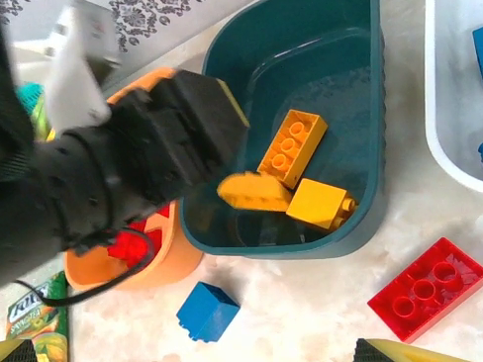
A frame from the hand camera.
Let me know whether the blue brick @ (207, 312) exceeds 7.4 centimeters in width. No.
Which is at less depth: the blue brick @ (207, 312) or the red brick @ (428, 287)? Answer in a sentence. In this photo, of the blue brick @ (207, 312) and the red brick @ (428, 287), the one closer to the camera is the red brick.
